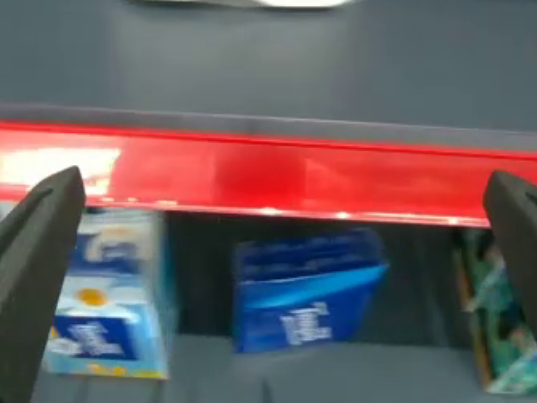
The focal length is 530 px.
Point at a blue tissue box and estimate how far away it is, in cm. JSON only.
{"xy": [310, 278], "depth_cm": 52.4}
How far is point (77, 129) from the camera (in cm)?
25.1
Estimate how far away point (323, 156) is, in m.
0.25
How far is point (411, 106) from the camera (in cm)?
26.8
